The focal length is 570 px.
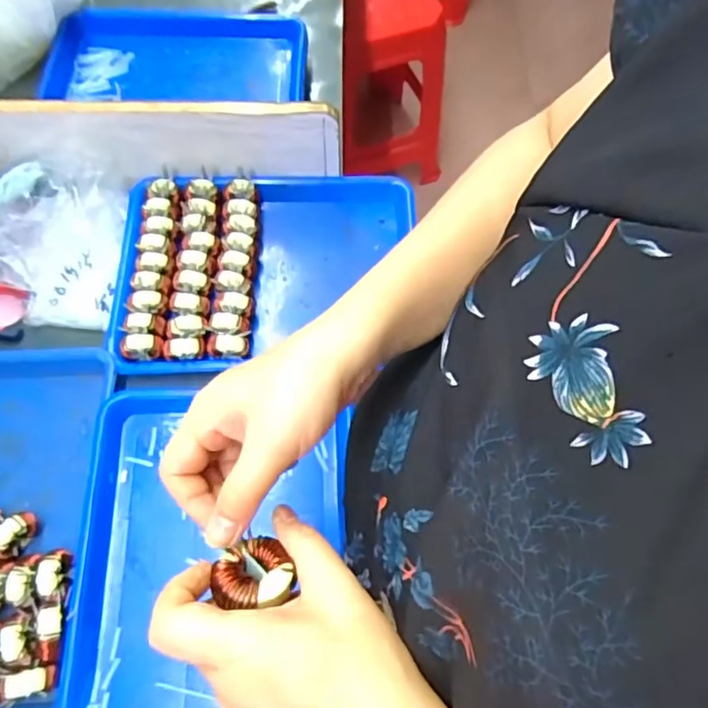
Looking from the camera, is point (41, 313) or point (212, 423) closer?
point (212, 423)

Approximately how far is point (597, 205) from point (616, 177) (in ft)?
0.037

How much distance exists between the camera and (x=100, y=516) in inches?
20.93

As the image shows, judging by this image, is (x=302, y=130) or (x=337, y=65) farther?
(x=337, y=65)

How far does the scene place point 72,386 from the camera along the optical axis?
1.941 ft

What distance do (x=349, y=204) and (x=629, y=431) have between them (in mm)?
554

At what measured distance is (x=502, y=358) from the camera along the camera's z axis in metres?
0.216

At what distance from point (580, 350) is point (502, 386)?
0.106ft

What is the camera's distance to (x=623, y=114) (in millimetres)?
213

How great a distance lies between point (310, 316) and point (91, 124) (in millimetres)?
312

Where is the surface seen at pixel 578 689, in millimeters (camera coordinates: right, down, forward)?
(64, 96, 167)

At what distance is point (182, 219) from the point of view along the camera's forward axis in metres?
0.625

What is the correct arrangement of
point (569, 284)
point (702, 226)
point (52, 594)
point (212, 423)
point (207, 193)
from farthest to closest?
point (207, 193)
point (52, 594)
point (212, 423)
point (569, 284)
point (702, 226)

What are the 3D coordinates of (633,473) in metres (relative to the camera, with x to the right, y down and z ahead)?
(0.085, 0.036, 0.175)

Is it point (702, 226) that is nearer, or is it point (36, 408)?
point (702, 226)

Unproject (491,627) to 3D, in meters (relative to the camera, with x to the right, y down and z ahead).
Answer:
(0.048, 0.095, 0.202)

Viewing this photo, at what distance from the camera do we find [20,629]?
1.526ft

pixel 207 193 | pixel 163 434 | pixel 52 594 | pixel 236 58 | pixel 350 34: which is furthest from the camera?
pixel 350 34

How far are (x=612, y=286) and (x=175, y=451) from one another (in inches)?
8.91

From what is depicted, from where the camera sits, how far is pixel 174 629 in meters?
0.252

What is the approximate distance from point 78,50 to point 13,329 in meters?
0.407

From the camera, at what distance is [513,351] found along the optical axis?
21.2 centimetres

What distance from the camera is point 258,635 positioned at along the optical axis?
256 millimetres
